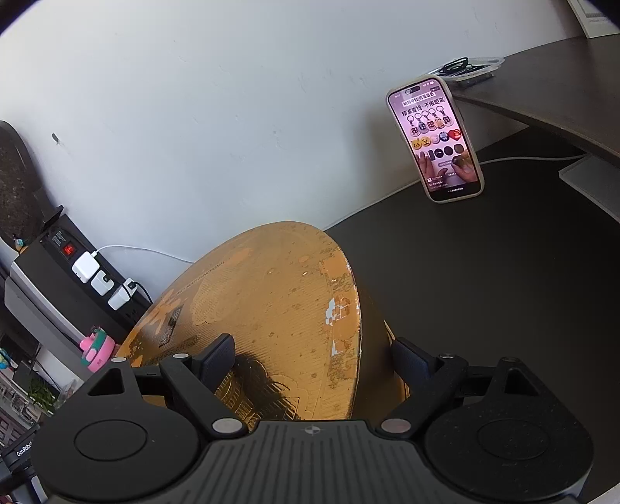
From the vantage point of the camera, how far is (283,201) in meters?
0.478

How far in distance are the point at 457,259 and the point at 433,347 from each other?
10.4 cm

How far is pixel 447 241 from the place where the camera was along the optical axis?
0.986 ft

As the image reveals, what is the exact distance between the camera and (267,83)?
13.99 inches

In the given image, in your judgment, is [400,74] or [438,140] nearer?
[438,140]

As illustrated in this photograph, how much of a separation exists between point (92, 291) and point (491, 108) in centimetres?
72.9

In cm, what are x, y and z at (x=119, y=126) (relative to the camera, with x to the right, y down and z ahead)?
(-35.1, -26.3, 38.5)

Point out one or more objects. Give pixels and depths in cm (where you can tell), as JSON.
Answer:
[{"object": "dark tabletop", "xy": [484, 271], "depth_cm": 24.2}, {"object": "black power strip", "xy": [71, 294], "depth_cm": 45.8}, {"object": "phone", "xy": [435, 140], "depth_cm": 30.4}, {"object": "raised desk shelf", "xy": [561, 78]}]

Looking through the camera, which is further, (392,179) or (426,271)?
(392,179)

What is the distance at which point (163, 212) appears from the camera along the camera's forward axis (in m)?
0.496

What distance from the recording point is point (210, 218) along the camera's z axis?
502 mm

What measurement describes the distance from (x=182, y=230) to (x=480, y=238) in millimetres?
503

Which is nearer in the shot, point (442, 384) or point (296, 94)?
point (442, 384)

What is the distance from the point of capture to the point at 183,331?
0.626 feet

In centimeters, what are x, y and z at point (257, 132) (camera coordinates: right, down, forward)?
(-8.7, -21.7, 40.3)

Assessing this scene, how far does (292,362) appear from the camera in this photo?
0.118 m

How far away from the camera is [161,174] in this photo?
44.7cm

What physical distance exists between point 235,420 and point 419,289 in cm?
25.5
